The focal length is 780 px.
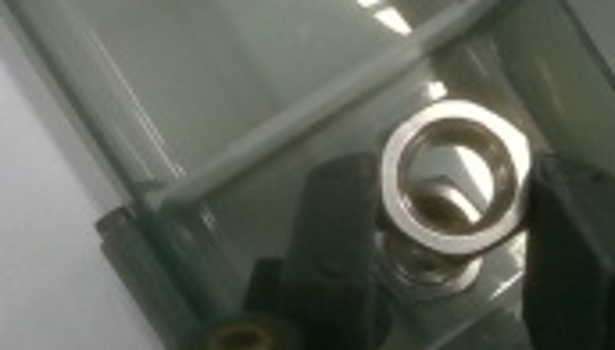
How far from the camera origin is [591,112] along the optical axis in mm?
111

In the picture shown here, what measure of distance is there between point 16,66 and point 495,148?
3.58 inches

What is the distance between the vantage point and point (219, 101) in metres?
0.143

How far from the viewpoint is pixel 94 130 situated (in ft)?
0.466

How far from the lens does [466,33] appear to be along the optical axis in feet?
0.449

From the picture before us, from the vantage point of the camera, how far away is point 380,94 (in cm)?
14.3

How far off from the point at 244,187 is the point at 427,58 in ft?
0.133

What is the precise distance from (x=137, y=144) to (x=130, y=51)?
1.7 centimetres

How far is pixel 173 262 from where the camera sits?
10.1 centimetres

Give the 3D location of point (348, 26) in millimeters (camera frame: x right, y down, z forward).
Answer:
(8, -28, 144)

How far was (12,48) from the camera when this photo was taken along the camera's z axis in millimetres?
143

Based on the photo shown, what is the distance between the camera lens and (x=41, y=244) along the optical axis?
142 mm

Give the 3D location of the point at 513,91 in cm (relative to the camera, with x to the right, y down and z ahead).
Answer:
(3.9, -1.6, 14.2)

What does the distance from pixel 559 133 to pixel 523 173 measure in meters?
0.045

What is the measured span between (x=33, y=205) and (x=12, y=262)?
1.1cm

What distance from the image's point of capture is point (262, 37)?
143mm

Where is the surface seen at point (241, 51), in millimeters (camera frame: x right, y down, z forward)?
(-12, -23, 143)
